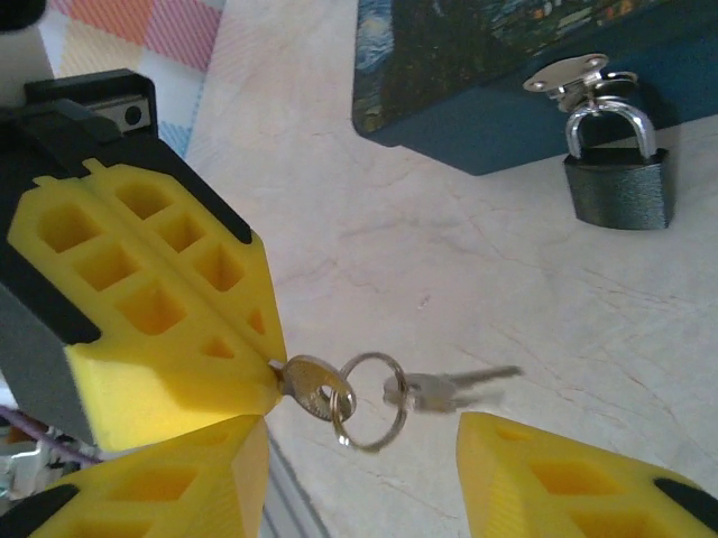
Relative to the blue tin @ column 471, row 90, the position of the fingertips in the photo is lower.
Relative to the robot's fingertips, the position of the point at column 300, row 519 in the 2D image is lower.
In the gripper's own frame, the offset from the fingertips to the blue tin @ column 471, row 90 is 3.5 cm right, 6.2 cm up and 8.1 cm forward.
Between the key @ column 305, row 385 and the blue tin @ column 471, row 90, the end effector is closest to the key.
